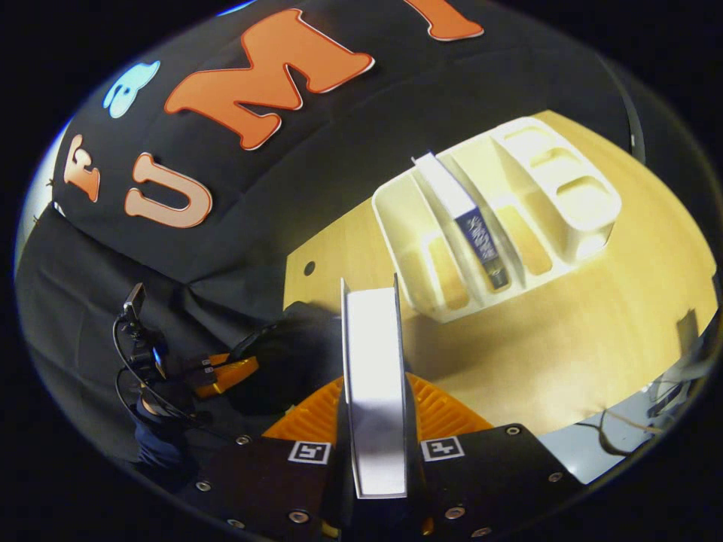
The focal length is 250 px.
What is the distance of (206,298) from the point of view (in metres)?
0.939

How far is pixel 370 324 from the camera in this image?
0.135 metres

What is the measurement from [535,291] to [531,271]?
0.044m

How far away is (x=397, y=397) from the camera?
0.367 ft

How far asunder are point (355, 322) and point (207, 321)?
990 mm

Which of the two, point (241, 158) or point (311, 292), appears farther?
point (311, 292)

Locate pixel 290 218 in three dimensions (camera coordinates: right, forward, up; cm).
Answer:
(-22.8, 73.5, 19.1)

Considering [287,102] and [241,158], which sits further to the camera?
[241,158]

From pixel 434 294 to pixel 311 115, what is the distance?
498 mm

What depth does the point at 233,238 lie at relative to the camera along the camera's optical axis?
0.744 m

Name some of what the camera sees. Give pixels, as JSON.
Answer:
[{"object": "table", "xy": [584, 353]}, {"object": "bookshelf", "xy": [486, 225]}]

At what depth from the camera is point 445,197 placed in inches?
8.97

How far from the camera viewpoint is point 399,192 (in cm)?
40.9

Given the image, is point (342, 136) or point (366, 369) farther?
point (342, 136)

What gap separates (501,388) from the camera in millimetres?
297

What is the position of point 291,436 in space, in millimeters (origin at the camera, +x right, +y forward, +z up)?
(-30, 76, -79)

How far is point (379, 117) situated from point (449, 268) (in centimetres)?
41.4

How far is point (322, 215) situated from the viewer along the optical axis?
2.494ft
